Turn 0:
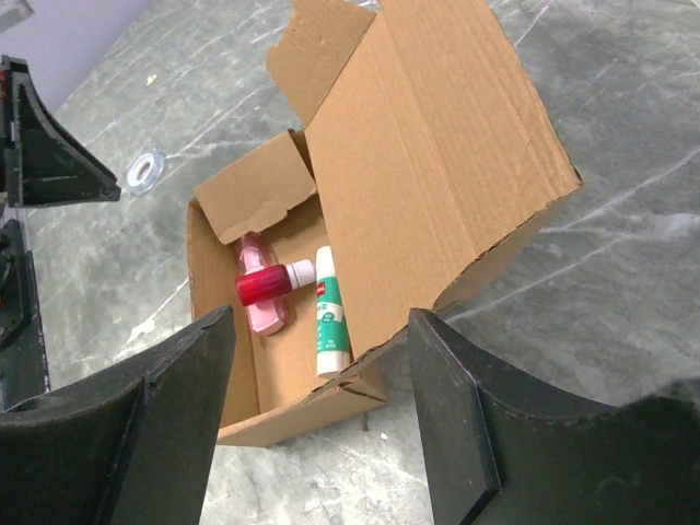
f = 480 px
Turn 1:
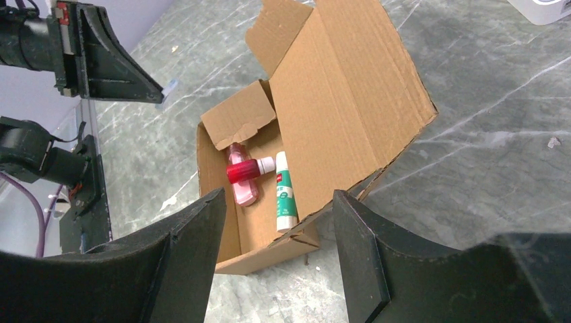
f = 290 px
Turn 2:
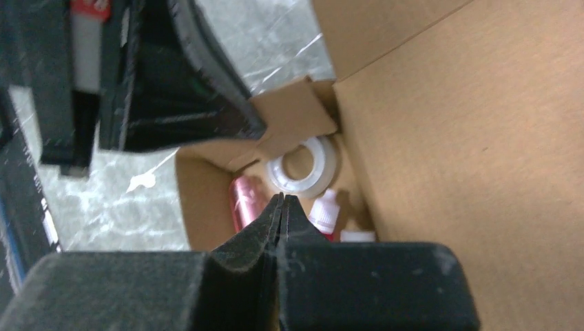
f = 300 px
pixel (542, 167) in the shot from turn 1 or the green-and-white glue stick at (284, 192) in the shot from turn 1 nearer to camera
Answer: Pixel (542, 167) in the shot from turn 1.
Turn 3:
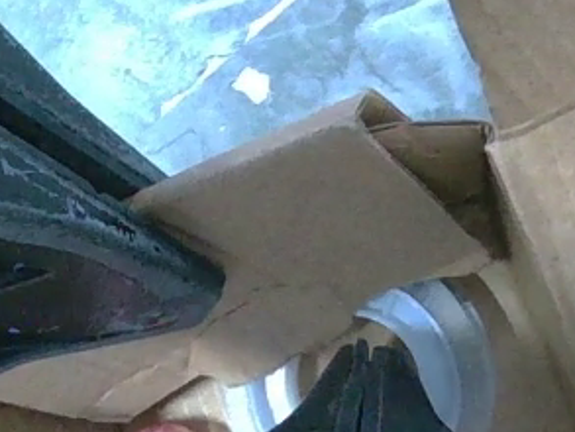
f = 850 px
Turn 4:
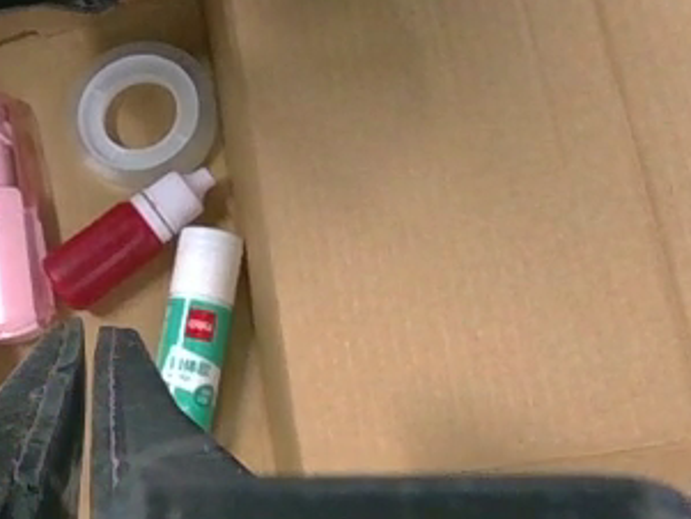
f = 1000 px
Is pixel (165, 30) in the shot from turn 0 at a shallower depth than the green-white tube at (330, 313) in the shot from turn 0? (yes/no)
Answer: No.
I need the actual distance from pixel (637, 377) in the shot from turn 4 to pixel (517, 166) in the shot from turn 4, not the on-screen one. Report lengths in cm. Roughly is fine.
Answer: 5 cm.
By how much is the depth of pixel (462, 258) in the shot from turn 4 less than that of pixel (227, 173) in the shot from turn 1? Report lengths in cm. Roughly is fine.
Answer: 7 cm.
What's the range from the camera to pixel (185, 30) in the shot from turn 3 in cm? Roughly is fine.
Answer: 18 cm.
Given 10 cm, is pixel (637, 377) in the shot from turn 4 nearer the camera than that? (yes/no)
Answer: No.
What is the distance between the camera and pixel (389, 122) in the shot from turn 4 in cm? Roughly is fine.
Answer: 26 cm.
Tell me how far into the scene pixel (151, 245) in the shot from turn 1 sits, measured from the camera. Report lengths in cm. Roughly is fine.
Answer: 8 cm.
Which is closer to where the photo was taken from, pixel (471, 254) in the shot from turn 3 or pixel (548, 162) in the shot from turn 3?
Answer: Pixel (548, 162) in the shot from turn 3.
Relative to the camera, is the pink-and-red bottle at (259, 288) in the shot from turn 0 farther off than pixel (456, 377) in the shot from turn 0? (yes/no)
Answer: Yes.
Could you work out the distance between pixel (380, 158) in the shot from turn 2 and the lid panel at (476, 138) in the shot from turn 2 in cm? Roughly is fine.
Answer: 4 cm.
